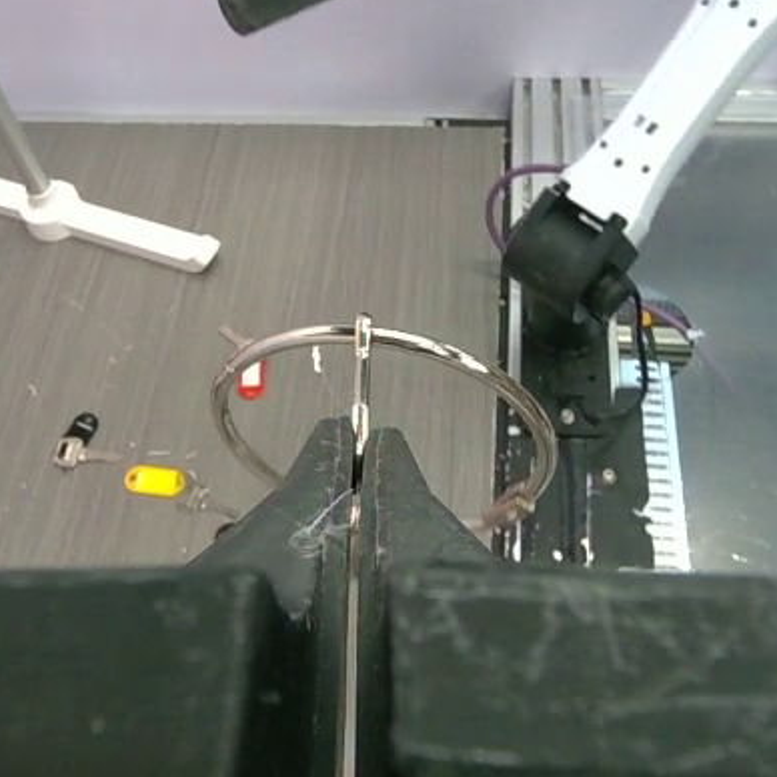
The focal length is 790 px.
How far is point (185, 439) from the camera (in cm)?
63.6
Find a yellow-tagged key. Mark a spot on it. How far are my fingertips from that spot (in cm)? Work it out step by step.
Where the fingertips would meet: at (351, 437), depth ≈ 14.9 cm
Yellow-tagged key: at (147, 479), depth ≈ 61.6 cm
Ahead = object depth - fingertip depth = 61.6 - 14.9 = 46.7 cm
Right of the fingertips ≈ -16.7 cm
Down from the fingertips ≈ 8.7 cm
Total distance = √(ahead² + right² + down²) = √(46.7² + (-16.7)² + 8.7²) = 50.4 cm
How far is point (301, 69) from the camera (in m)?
0.831
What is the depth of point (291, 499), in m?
0.101
